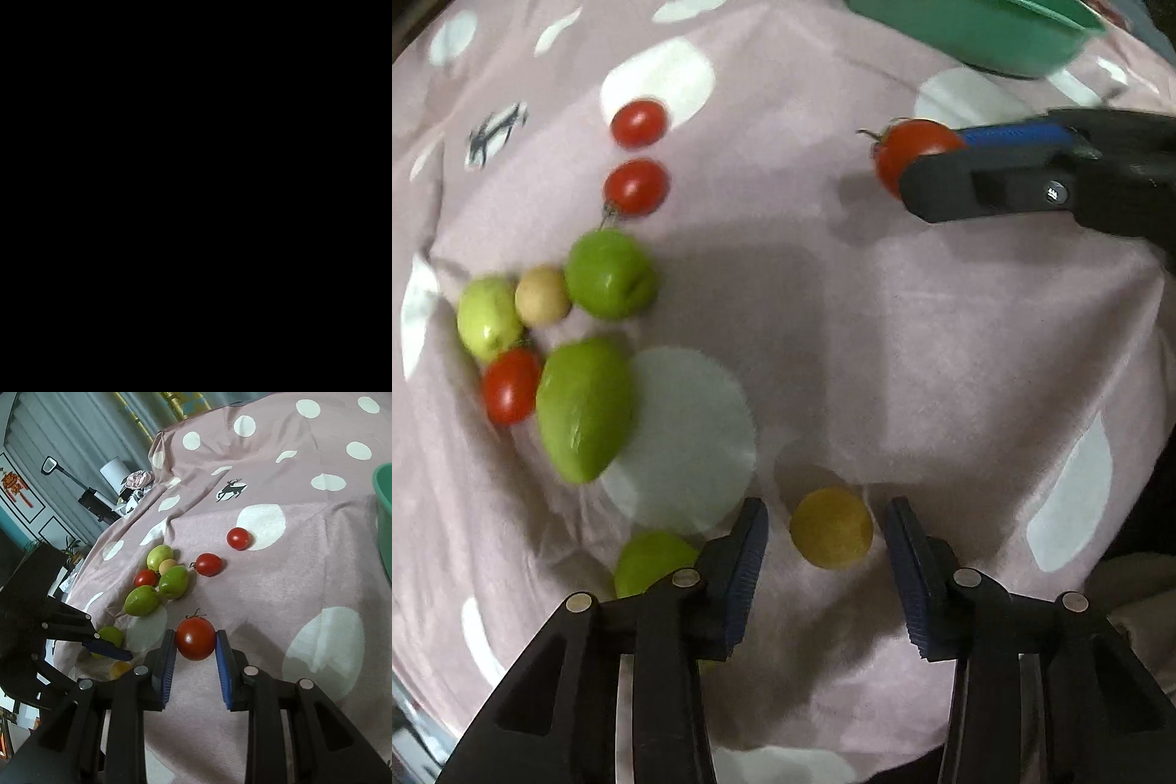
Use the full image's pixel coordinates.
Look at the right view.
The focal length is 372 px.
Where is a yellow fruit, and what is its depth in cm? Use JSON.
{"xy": [831, 528], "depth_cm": 10.3}
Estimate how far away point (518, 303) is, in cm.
11.0
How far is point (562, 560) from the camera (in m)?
0.115
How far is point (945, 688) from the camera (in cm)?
12.0
